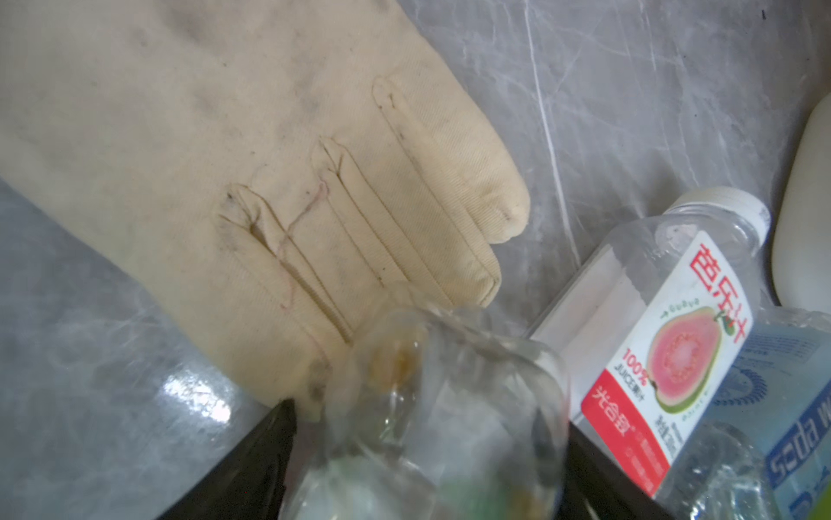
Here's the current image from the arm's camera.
Q: Which way should the wrist shift in the image, left or right, to go from hovering above the guava juice bottle near 666,361 to hovering above the cream glove? Return JSON.
A: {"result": "left"}
Q: If objects are stored in an array ordered by image column, with index 0 at the left, which gets the last index: the cream glove or the guava juice bottle near 666,361? Return JSON.
A: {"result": "the guava juice bottle"}
Q: Which is safer from a crop that removes the top part of the photo, the guava juice bottle near 666,361 or the cream glove? Return JSON.
A: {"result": "the guava juice bottle"}
Q: Suppose you tipped the photo onto its side so its top edge faced right. Which of the guava juice bottle near 666,361 or the cream glove would sit nearer the left edge? Return JSON.
A: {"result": "the guava juice bottle"}
